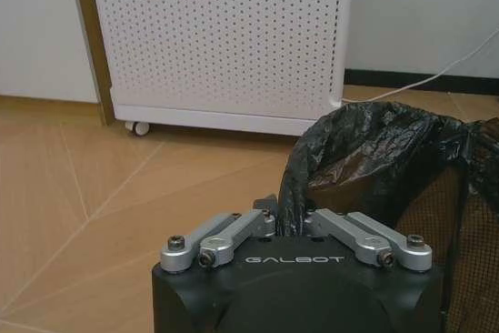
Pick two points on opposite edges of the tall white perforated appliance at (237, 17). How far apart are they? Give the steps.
True size: about 54.8 cm
Edge pixels: (100, 17), (348, 17)
Size in the image = 348 - 100 = 248 px
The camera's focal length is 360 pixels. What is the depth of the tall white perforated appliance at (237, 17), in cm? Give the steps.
Depth = focal length * true size / size in the image = 360 * 54.8 / 248 = 79.5 cm
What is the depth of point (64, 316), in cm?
48.4
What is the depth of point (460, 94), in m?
1.225
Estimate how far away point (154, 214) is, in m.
0.677
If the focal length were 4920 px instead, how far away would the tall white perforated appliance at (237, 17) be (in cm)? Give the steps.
Depth = focal length * true size / size in the image = 4920 * 54.8 / 248 = 1087.2 cm
